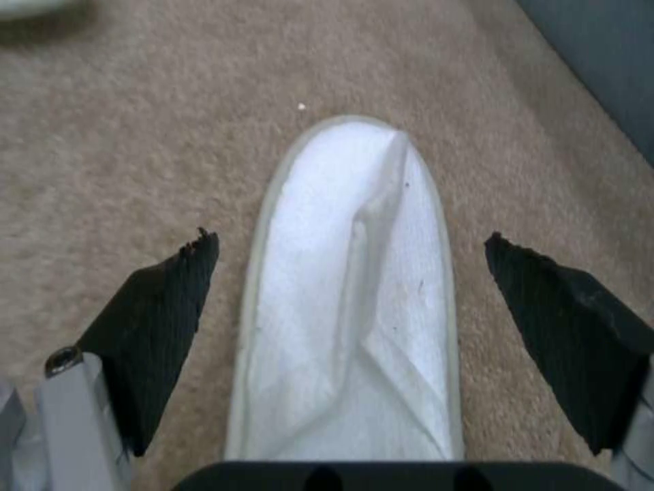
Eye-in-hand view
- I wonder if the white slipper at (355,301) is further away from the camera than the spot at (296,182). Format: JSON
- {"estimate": false}
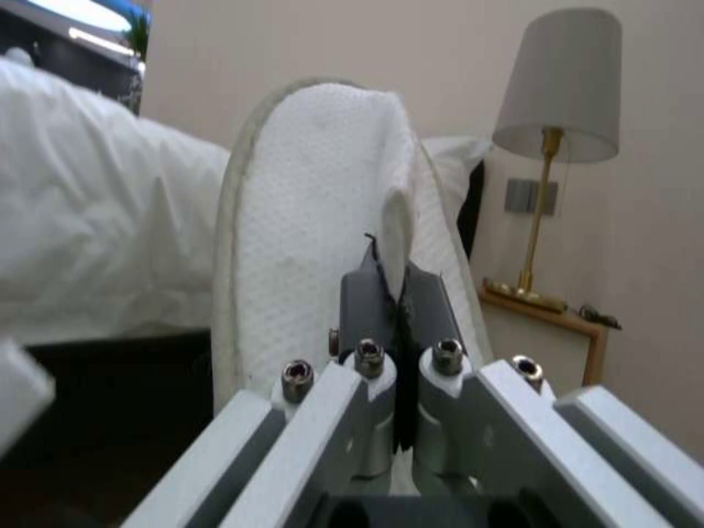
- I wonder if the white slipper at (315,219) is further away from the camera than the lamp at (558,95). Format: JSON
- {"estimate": false}
